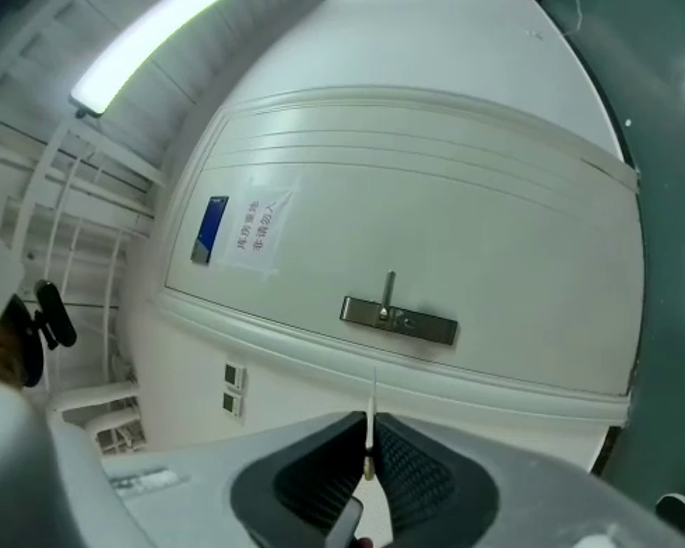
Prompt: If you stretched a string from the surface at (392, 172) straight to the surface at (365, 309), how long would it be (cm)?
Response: Just about 44.2 cm.

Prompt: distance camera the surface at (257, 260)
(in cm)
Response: Roughly 71.1 cm from the viewpoint.

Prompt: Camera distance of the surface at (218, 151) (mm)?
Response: 898 mm, roughly.

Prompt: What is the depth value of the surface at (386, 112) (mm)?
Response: About 701 mm.

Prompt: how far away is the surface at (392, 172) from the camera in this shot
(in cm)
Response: Maybe 64.8 cm.

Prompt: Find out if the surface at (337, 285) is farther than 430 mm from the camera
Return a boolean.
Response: true

